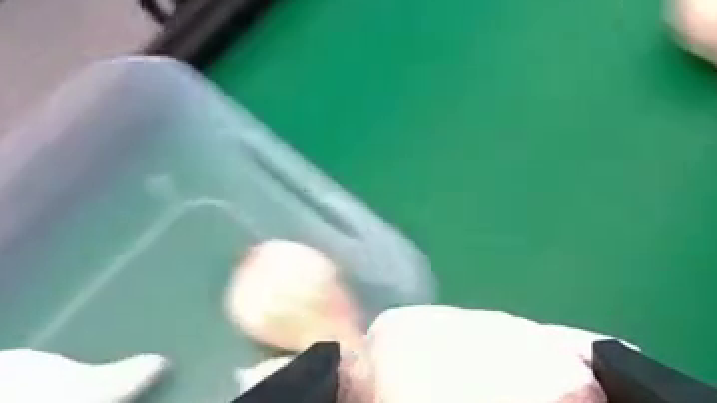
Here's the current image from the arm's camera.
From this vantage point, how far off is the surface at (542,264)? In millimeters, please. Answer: About 266 millimeters.
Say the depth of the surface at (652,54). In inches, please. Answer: About 12.2 inches.
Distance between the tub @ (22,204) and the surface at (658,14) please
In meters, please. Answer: About 0.293 meters.
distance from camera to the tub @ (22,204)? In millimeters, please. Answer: About 226 millimeters.
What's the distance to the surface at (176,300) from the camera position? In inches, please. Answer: About 10.6 inches.
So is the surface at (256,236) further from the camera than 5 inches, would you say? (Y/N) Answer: Y.
